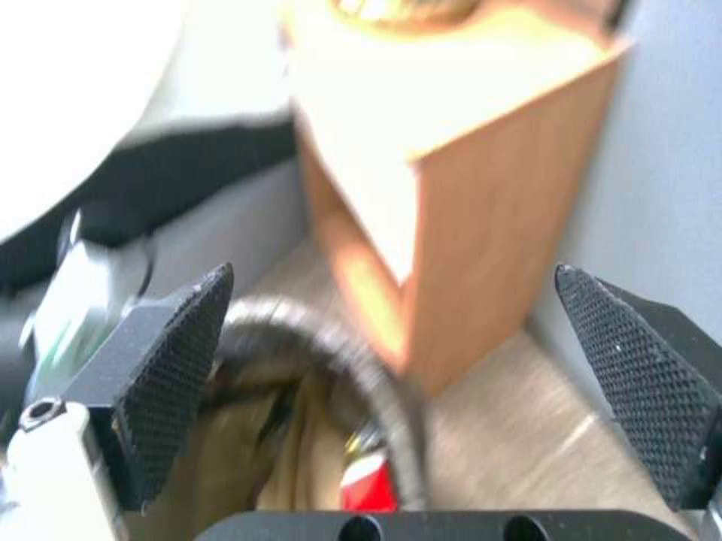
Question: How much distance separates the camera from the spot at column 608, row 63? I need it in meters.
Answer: About 0.47 meters.

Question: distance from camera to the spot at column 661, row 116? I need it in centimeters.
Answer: About 45 centimeters.

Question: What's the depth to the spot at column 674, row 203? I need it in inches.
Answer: About 18 inches.

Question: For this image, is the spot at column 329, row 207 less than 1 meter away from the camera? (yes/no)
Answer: Yes.

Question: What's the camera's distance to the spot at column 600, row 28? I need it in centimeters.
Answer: About 48 centimeters.

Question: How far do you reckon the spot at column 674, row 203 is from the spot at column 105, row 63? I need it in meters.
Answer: About 0.73 meters.

